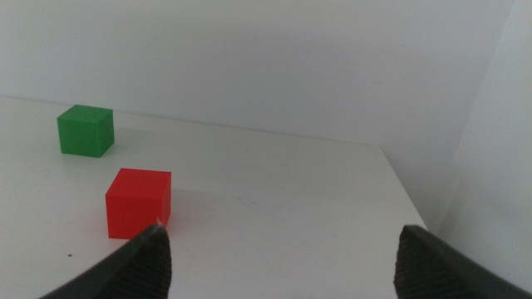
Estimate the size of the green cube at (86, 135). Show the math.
Actual span ≈ 7.2 cm
Opposite edges: (86, 105), (86, 155)
Apparent span = 155 − 105 = 50 px
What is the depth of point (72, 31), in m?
0.590
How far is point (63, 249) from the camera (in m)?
0.343
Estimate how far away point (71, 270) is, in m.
0.323
